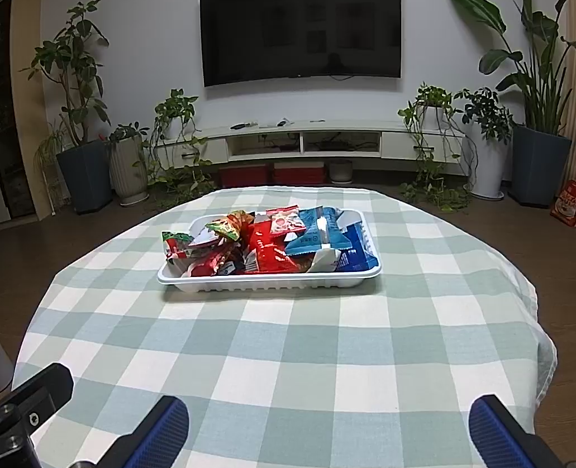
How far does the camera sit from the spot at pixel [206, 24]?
82.1 in
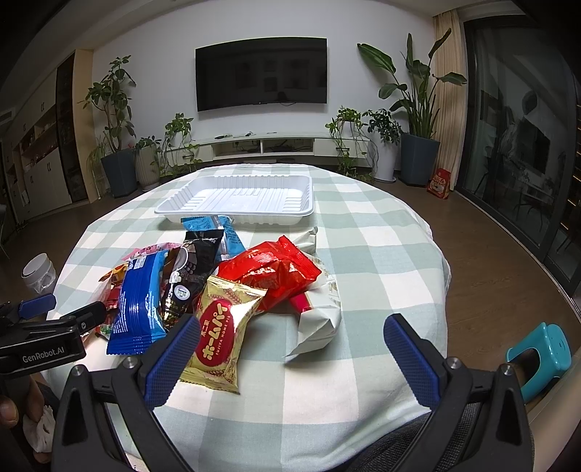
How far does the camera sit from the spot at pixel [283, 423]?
4.4 in
